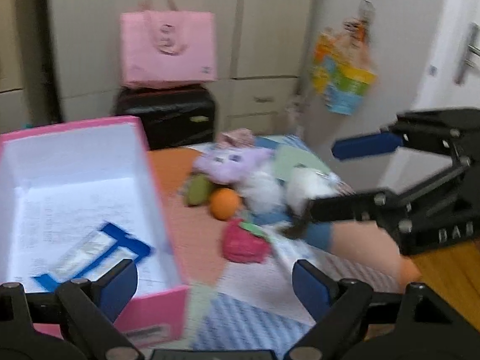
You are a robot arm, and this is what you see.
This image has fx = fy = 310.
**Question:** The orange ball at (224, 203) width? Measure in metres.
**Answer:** 0.046 metres

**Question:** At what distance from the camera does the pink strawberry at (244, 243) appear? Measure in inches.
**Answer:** 14.8 inches

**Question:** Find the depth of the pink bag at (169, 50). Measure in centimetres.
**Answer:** 95.0 centimetres

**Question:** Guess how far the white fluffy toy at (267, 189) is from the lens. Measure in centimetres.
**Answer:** 43.7 centimetres

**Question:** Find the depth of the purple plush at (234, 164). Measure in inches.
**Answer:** 16.7 inches

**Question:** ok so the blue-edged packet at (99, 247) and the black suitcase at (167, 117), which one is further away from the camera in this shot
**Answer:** The black suitcase

